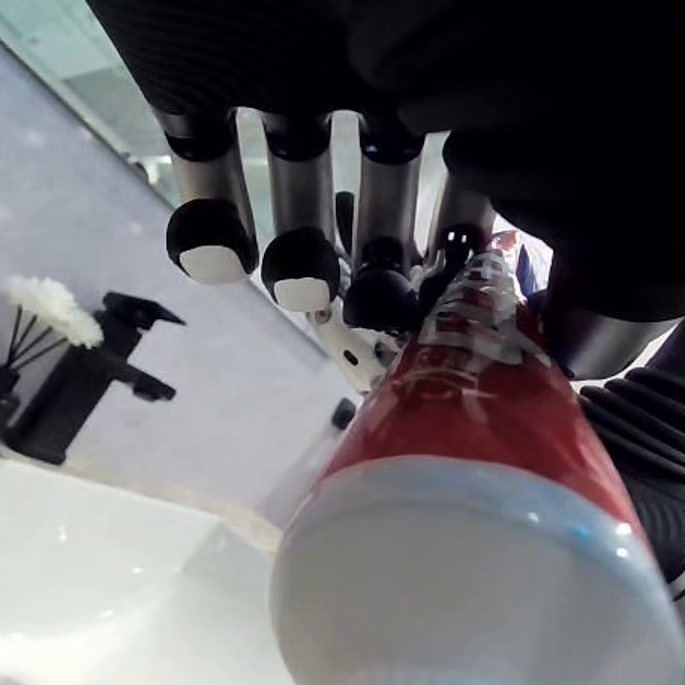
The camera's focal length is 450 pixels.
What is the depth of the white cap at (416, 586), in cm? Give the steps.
Real size ≈ 4.2 cm
Endpoints: (273, 586), (664, 586)
Size in the image = 664 − 273 = 391 px
Depth = focal length × real size / size in the image = 450 × 4.2 / 391 = 4.8 cm
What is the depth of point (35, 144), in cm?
47.4
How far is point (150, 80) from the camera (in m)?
0.082
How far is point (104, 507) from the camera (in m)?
0.521
